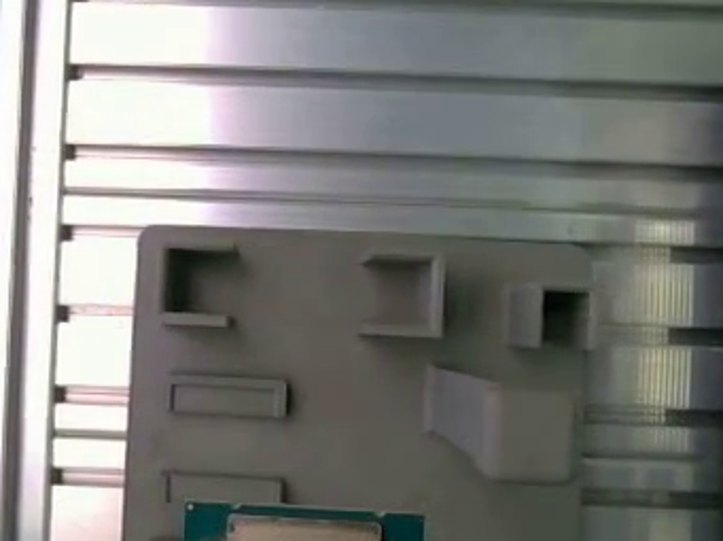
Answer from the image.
Question: What's the depth to pixel (291,51)?
A: 13.2 centimetres B: 28.5 centimetres C: 19.4 centimetres D: 41.7 centimetres
Answer: D

Question: How far back from the lens is pixel (232,13)?
A: 67.6 centimetres B: 41.5 centimetres C: 25.5 centimetres D: 15.7 centimetres
Answer: B

Question: distance from camera to pixel (221,295)?
A: 26.0 centimetres B: 40.1 centimetres
Answer: B

Question: What distance separates pixel (96,512) from the camera?
A: 67.6 centimetres B: 39.5 centimetres C: 23.1 centimetres D: 13.5 centimetres
Answer: B

Question: Distance between pixel (232,13) and pixel (96,512) please
A: 53.8 centimetres B: 12.0 centimetres C: 25.5 centimetres D: 113.8 centimetres
Answer: C

